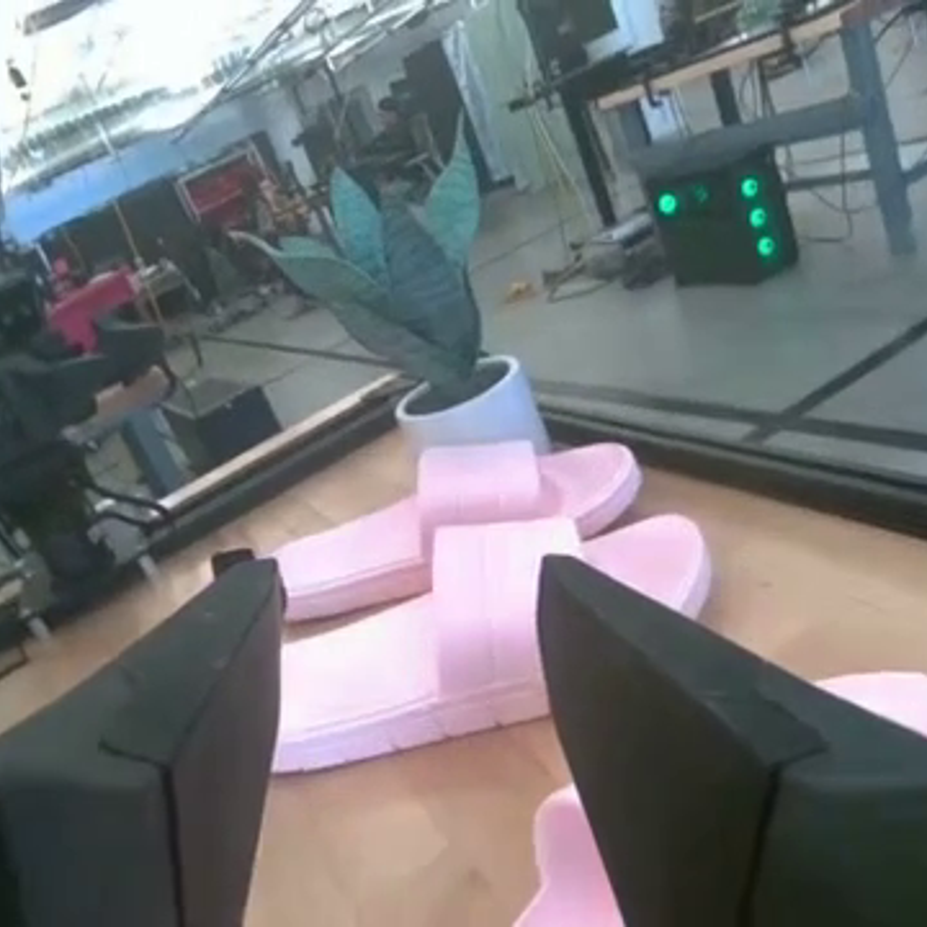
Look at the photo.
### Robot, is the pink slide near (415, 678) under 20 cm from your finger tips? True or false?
false

